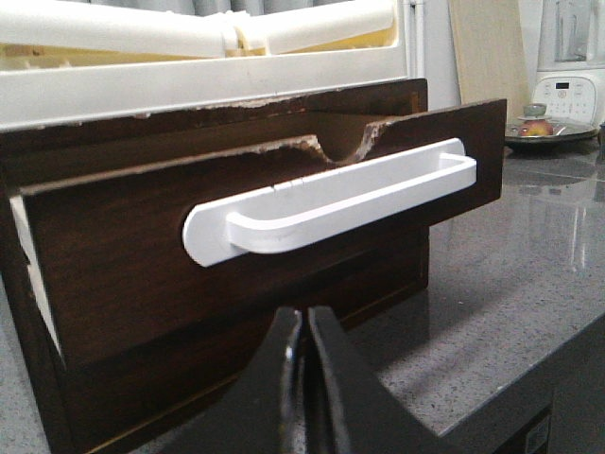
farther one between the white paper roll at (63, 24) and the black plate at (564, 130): the black plate
